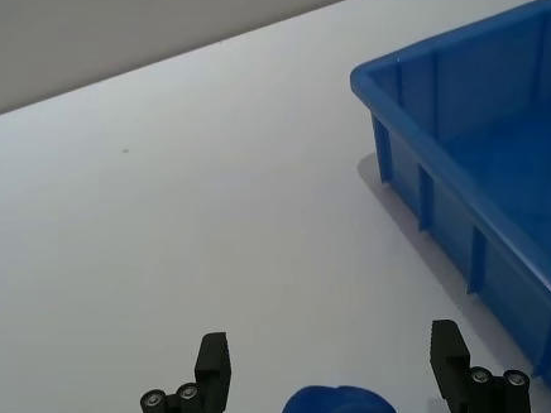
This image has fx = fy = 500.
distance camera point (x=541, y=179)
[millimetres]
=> 273 mm.
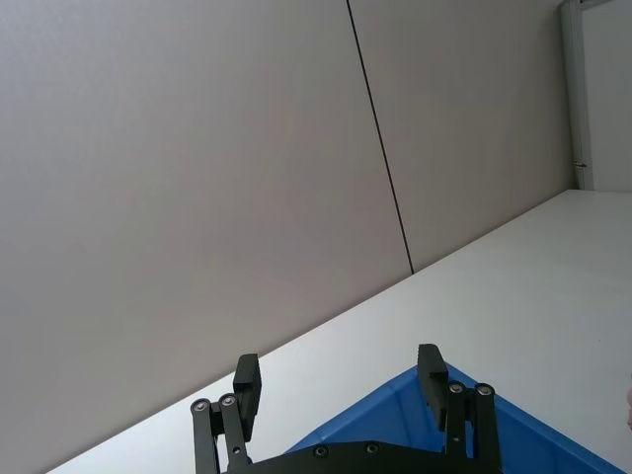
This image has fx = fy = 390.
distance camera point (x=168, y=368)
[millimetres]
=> 481 mm.
